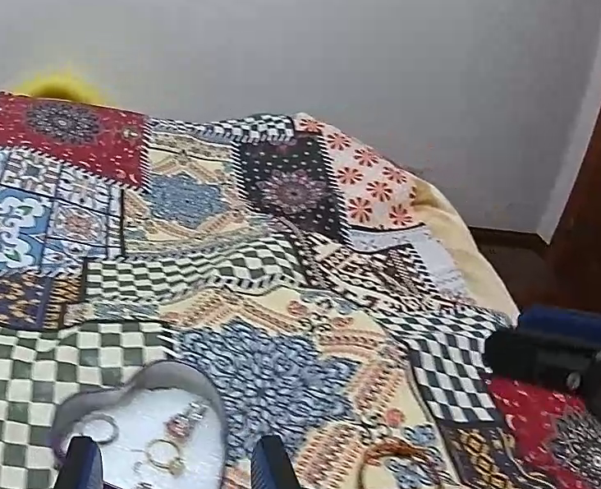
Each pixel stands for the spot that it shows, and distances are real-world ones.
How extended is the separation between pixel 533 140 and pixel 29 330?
6.903 ft

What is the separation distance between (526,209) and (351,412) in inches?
85.04

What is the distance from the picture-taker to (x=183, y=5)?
1270 mm

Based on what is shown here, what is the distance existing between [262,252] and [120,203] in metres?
0.219

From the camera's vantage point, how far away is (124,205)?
58.8 cm

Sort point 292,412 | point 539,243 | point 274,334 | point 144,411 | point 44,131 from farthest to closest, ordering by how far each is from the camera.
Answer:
point 539,243 > point 44,131 > point 274,334 > point 292,412 > point 144,411

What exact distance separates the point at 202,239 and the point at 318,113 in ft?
3.726

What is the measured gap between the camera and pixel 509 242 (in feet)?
7.317

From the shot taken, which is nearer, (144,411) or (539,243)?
(144,411)

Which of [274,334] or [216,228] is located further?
[216,228]

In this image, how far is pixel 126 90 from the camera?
134.2 cm

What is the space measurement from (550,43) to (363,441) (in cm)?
199.0

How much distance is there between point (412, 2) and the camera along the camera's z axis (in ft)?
4.877

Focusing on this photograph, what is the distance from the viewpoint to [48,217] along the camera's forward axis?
0.501 metres

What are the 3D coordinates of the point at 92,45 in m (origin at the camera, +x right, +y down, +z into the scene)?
(-0.534, -0.568, 1.235)

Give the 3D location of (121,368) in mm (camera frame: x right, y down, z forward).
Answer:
(-114, 79, 303)

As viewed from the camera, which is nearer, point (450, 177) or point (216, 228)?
point (216, 228)

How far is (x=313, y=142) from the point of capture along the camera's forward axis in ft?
2.670

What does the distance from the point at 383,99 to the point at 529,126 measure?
2.381 feet

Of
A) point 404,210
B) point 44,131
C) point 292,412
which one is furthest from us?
point 404,210

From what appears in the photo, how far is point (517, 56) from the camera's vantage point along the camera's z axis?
1.722 m

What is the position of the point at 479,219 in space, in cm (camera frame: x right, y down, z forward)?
(78.4, -12.9, 211.3)

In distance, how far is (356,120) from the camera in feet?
5.436
